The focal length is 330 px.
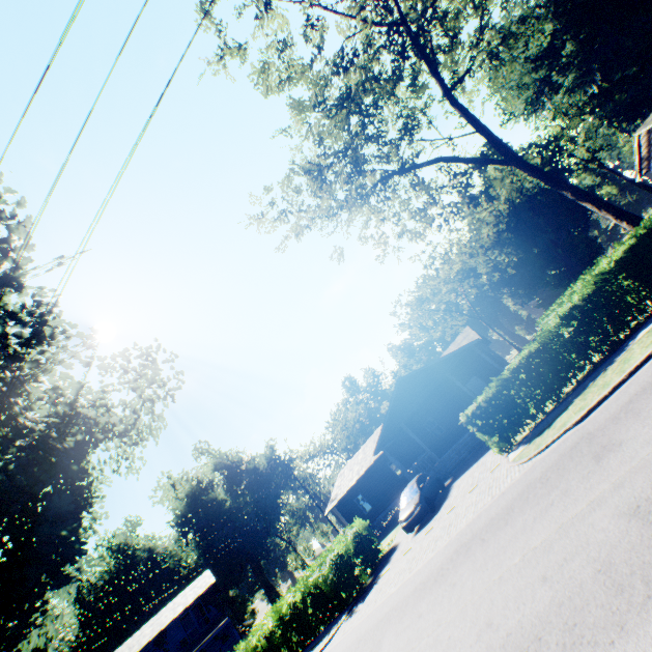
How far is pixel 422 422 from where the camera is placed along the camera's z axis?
28406 mm

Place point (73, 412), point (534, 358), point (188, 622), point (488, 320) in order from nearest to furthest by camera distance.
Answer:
point (534, 358)
point (73, 412)
point (188, 622)
point (488, 320)

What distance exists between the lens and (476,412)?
1362cm

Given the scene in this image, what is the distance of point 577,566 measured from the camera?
4.87 metres

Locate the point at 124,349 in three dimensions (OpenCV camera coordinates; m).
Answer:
(-9.66, 1.14, 16.04)

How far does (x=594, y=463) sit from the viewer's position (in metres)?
6.87

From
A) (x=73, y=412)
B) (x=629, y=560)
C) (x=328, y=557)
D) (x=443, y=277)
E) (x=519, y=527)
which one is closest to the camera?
(x=629, y=560)

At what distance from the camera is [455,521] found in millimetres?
12024

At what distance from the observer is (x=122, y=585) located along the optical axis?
56.0 metres

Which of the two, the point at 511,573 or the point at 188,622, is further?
the point at 188,622

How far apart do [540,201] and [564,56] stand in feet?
56.8

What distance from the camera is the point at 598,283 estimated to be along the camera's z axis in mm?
12374

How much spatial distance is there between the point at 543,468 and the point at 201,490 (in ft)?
245

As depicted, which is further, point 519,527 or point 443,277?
point 443,277

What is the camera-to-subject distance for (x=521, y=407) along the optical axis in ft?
43.5

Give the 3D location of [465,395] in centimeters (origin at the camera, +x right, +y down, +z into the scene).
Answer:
(1141, 563, 2686)

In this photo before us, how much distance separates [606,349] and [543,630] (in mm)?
11359

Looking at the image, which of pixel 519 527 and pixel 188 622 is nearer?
pixel 519 527

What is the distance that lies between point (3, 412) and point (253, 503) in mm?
77783

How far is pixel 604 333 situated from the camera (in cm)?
1231

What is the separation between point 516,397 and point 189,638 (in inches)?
1533

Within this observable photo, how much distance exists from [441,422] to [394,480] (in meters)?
6.84

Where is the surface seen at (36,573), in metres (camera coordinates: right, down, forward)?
(-8.86, 7.60, 10.23)
